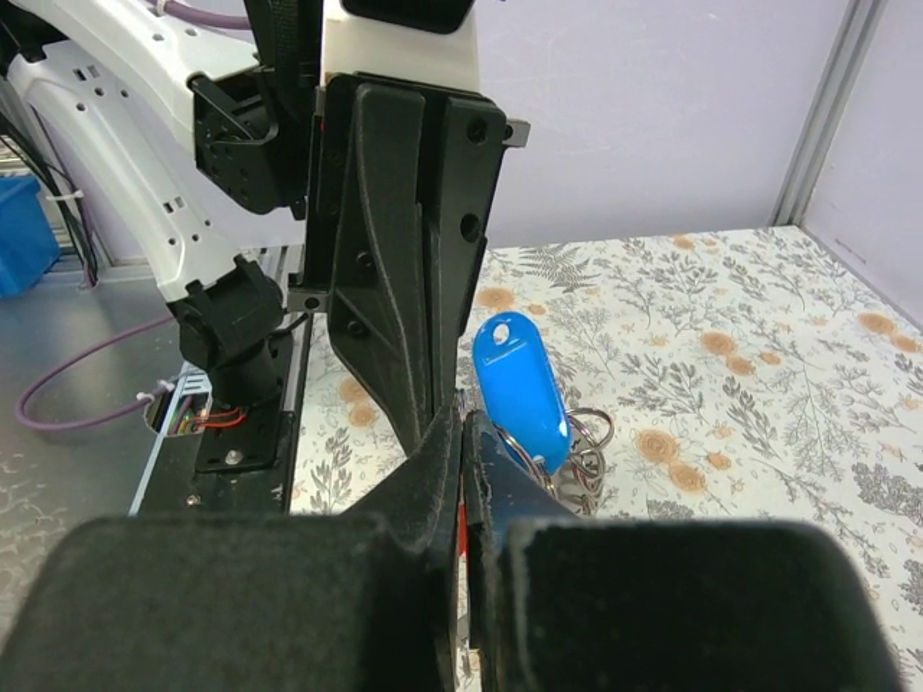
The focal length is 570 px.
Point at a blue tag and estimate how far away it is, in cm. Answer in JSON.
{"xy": [524, 402], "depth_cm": 15.2}
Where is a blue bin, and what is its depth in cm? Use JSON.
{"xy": [31, 251], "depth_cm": 74.3}
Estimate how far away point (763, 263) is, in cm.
76.4
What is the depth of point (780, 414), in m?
0.553
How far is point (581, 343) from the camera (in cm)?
64.2
